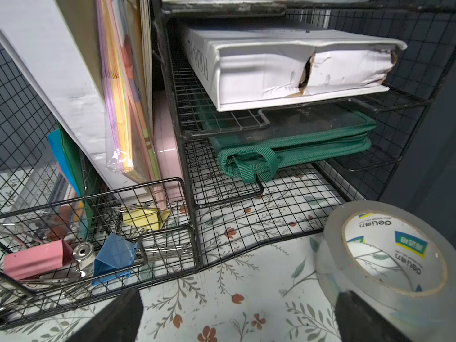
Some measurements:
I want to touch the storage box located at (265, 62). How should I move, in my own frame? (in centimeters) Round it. 2 cm right / 9 cm up / 11 cm forward
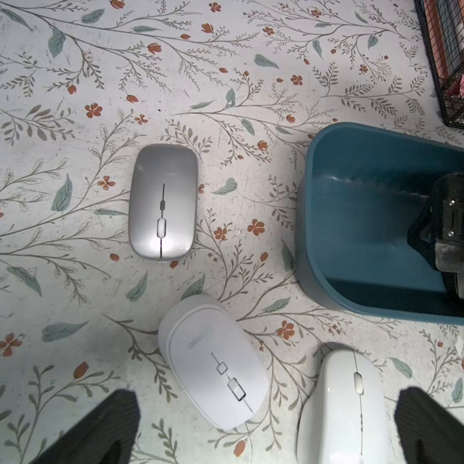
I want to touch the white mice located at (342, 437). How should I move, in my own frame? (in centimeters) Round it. 6 cm right / 12 cm down / 6 cm forward
